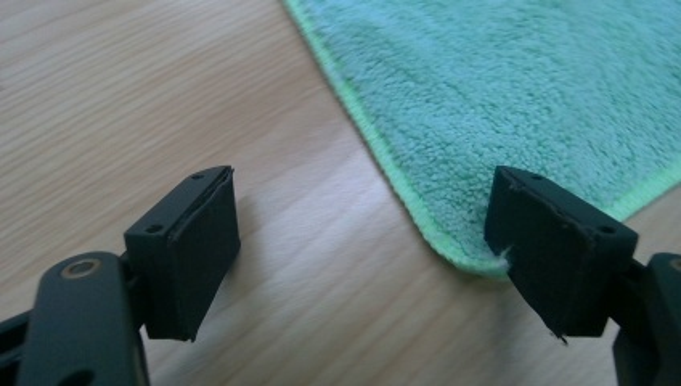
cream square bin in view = NO
